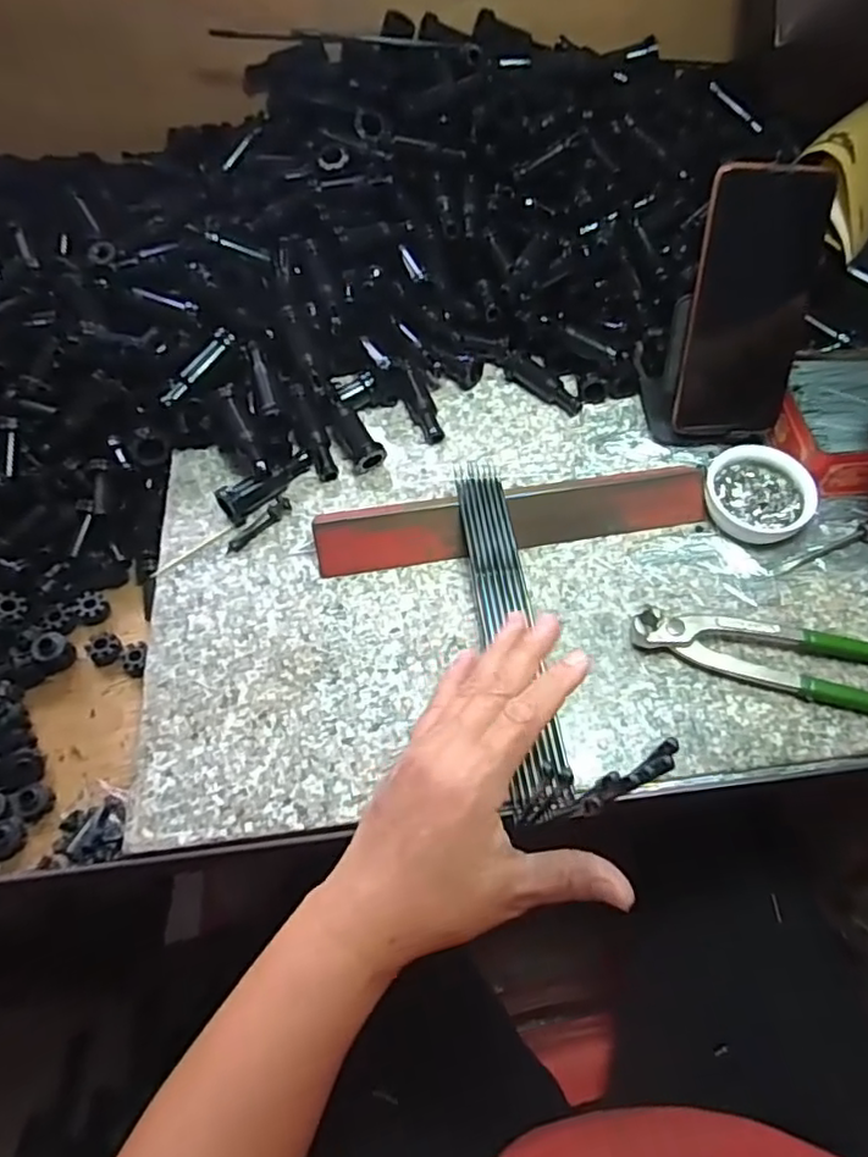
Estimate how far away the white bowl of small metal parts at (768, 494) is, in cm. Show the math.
Edge pixels: (703, 494), (818, 494)
Real size: about 7.8 cm
Size in pixels = 818 - 703 = 115 px
Focal length: about 720 px
Distance from the camera = focal length * real size / size in pixels = 720 * 7.8 / 115 = 48.8 cm
